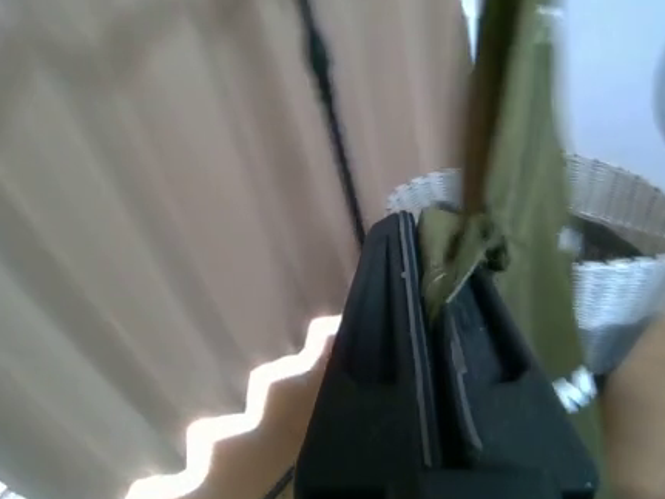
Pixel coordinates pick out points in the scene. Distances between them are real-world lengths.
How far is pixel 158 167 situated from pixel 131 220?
94mm

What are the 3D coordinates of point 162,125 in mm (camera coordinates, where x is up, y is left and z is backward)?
(196, 267, -820)

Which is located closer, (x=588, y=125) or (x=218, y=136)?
(x=218, y=136)

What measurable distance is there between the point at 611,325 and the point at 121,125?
31.98 inches

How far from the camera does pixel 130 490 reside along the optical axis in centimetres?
101.4

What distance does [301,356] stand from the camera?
123.4 centimetres

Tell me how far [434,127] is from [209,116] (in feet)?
2.218

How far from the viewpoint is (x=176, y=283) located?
0.927 meters

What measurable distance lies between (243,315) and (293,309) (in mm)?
142

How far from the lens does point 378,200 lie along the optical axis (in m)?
1.272

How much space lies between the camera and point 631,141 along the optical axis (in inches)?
49.03

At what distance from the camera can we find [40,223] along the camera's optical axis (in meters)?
0.746

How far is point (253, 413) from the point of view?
115.6cm

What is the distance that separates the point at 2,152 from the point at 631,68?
4.191 ft

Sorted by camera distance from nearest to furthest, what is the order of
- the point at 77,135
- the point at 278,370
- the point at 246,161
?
the point at 77,135
the point at 246,161
the point at 278,370

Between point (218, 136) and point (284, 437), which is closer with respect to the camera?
point (218, 136)

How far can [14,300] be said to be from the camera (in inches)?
29.37

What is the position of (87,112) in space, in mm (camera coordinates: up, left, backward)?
(193, 342, -731)

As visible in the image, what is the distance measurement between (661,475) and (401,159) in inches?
35.12

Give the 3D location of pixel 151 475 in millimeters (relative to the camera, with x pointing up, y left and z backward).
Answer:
(-453, 360, -1027)

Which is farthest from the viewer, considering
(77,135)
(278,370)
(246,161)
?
(278,370)

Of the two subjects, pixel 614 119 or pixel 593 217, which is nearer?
pixel 593 217

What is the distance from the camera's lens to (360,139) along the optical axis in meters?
1.157
